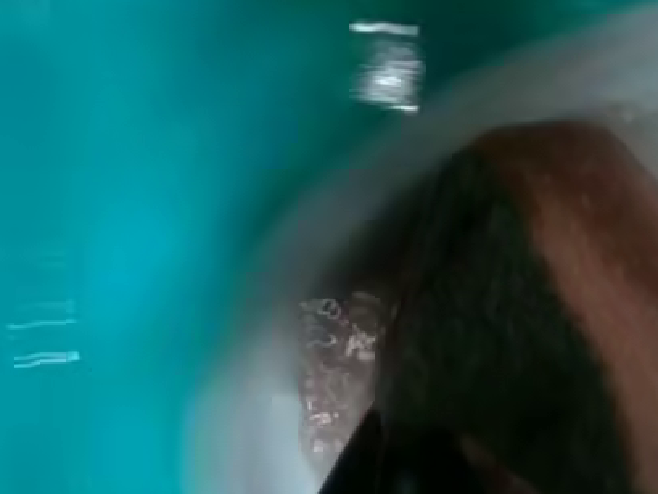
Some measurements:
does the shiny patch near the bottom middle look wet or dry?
wet-looking
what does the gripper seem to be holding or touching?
it seems to be touching a brown and dark green thing that looks like a sponge.
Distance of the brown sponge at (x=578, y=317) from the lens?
Approx. 0.068 meters.
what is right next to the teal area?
a blurry, pale grey curved rim is next to the teal area.
